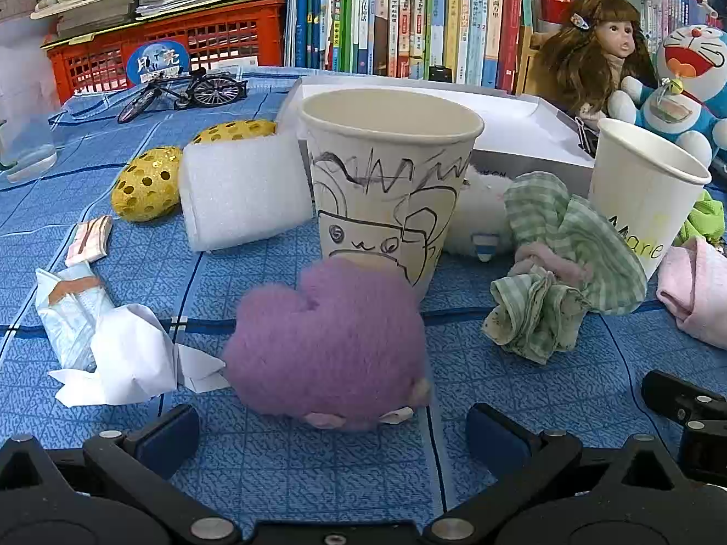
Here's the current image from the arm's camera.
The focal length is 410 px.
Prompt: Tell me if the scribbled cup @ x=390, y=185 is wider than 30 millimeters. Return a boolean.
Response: True

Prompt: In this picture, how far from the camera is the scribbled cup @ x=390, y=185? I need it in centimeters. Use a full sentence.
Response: The depth of the scribbled cup @ x=390, y=185 is 13.8 centimeters.

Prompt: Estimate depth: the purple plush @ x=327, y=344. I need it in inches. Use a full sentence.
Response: From where the picture was taken, the purple plush @ x=327, y=344 is about 5.3 inches away.

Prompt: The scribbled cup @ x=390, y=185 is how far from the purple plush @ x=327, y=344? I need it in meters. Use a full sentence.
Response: As the crow flies, the purple plush @ x=327, y=344 to the scribbled cup @ x=390, y=185 is 0.059 meters.

